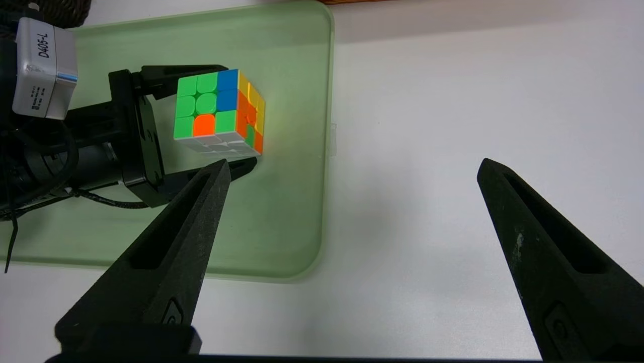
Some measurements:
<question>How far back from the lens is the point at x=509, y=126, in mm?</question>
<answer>Close to 268mm.</answer>
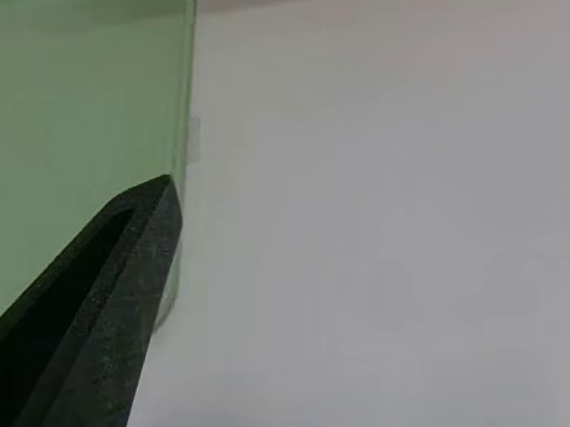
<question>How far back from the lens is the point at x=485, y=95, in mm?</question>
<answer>Close to 387mm.</answer>
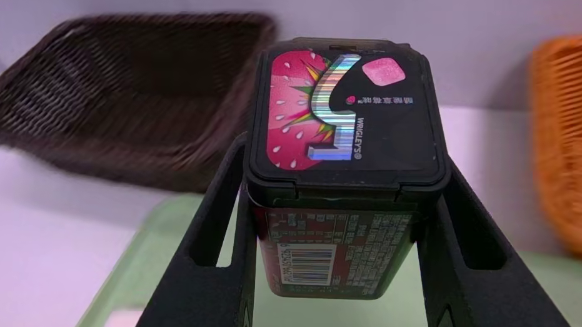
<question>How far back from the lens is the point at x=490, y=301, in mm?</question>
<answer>Close to 67mm.</answer>
